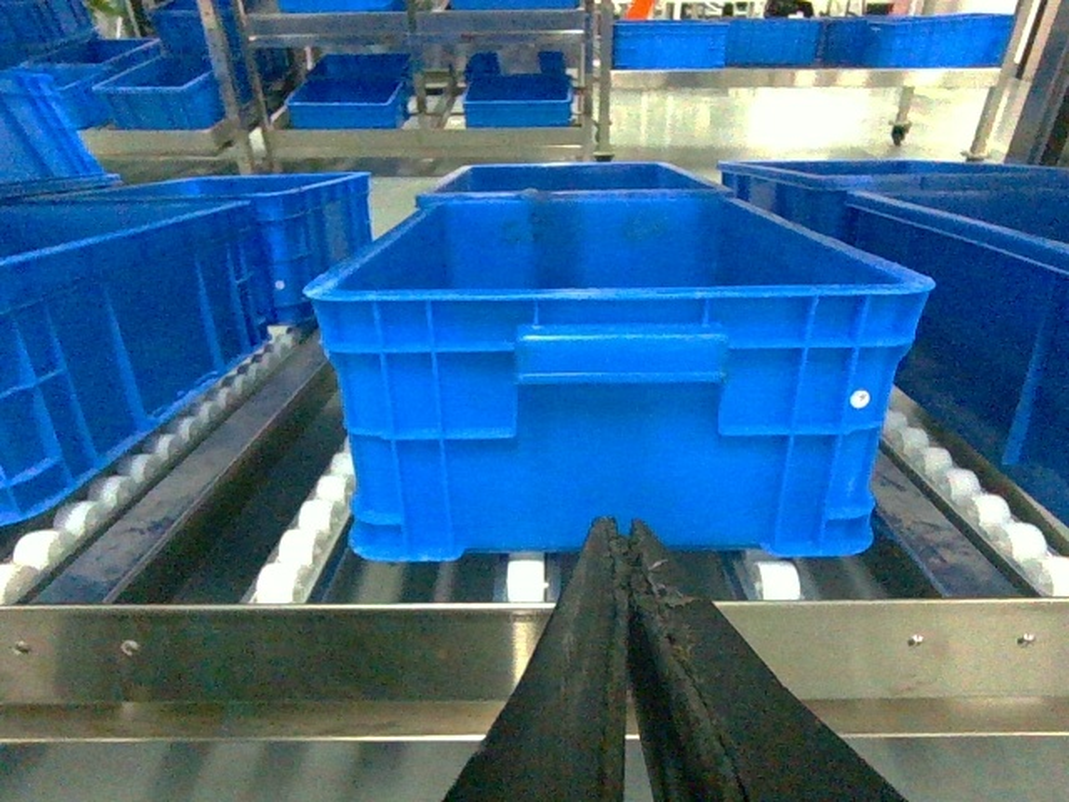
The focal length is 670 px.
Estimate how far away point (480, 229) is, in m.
0.721
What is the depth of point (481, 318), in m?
0.332
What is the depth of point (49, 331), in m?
0.455
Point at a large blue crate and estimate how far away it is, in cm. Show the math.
Pixel: (555, 360)
Opposite edges: (339, 378), (892, 371)
Apparent size = sqrt((892 - 339)^2 + (378 - 371)^2) = 553 px
Real size: about 28.9 cm
Depth = focal length * real size / apparent size = 670 * 28.9 / 553 = 35.0 cm
